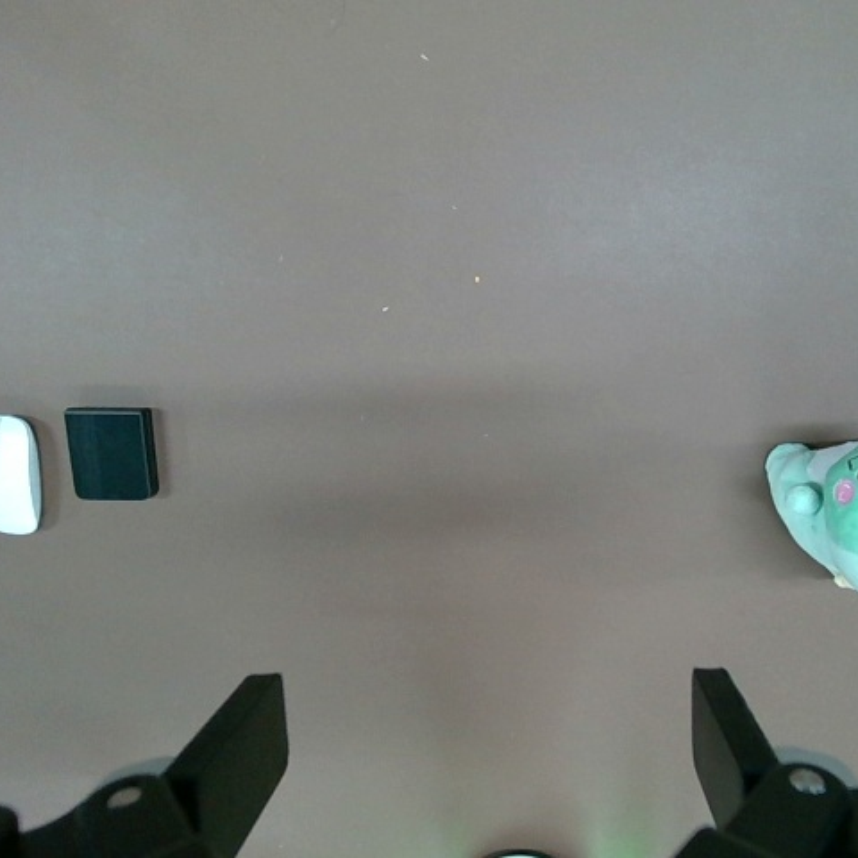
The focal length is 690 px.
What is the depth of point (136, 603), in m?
0.661
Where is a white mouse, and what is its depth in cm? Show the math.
Location: (4, 478)
Edges: (3, 415), (3, 531)
Size in the image = 531 - 415 = 116 px
Real size: about 11.0 cm
Distance from the camera = focal length * real size / size in the image = 690 * 11.0 / 116 = 65.4 cm
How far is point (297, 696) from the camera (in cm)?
67.1
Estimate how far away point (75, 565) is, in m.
0.658
